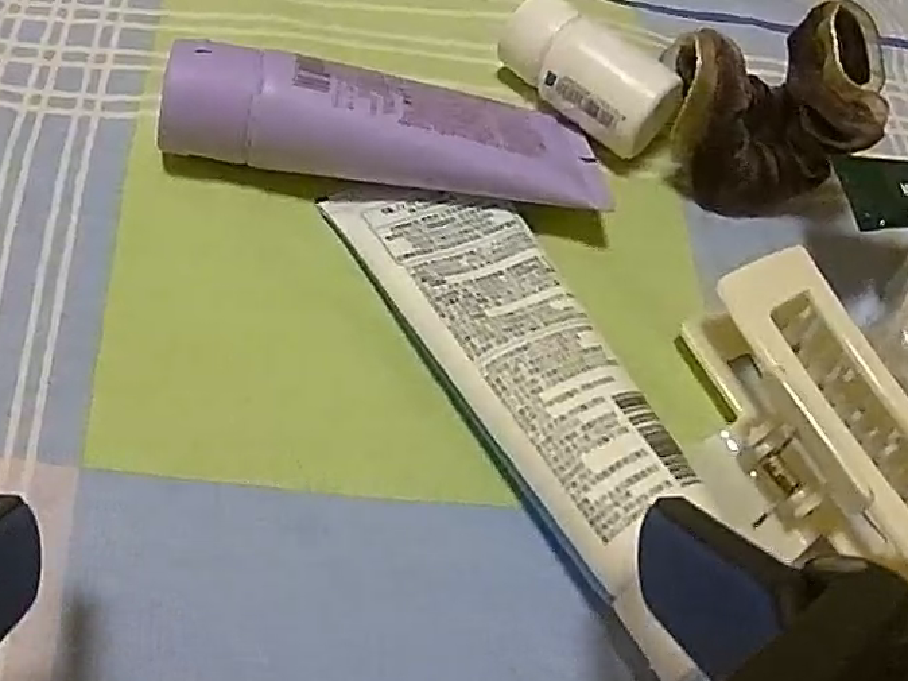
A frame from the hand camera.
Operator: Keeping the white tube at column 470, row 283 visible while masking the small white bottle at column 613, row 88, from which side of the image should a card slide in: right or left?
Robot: Right
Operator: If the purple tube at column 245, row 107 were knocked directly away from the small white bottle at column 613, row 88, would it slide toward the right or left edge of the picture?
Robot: Left
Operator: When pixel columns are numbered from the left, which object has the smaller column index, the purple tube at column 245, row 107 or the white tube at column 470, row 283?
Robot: The purple tube
